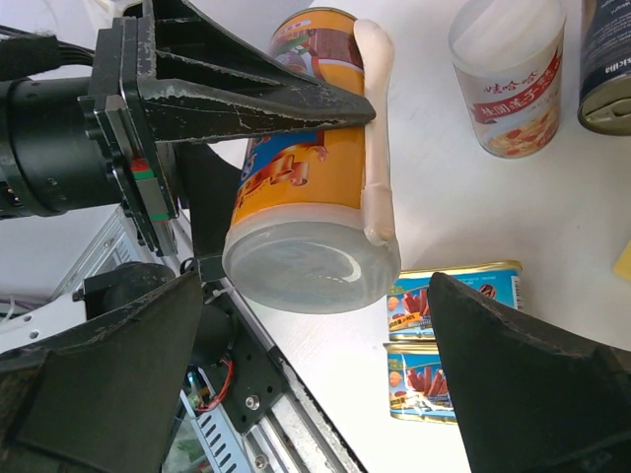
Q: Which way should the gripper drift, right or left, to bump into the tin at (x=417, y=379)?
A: right
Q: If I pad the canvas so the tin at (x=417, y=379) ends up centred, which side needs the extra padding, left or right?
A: right
